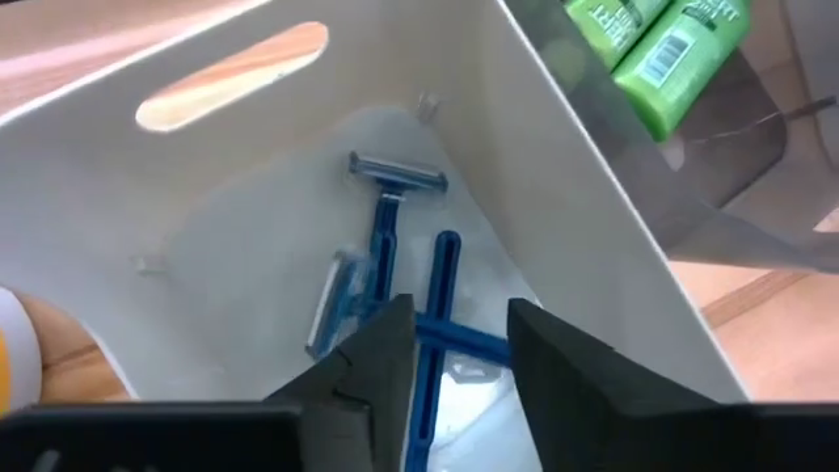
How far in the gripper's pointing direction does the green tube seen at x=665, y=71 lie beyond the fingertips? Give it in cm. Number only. 9.5
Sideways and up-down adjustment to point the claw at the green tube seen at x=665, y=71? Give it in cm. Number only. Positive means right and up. 9.1, 6.2
